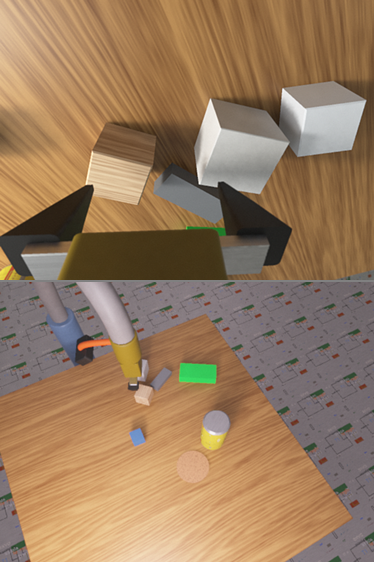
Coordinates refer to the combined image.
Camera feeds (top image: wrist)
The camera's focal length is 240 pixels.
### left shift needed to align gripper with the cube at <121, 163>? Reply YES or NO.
YES

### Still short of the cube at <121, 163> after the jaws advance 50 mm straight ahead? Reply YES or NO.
NO

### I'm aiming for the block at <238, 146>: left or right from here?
right

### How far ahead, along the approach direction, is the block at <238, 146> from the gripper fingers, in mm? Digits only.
15

